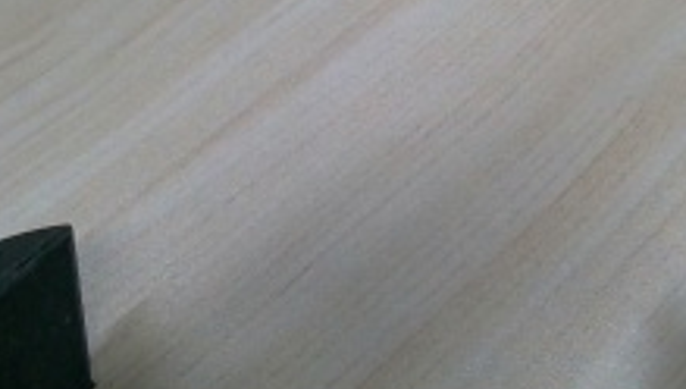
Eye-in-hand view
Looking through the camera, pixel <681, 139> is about 4.4 in away.
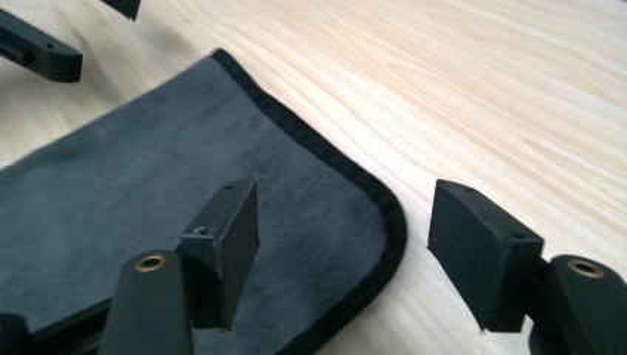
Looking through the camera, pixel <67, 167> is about 7.2 in away.
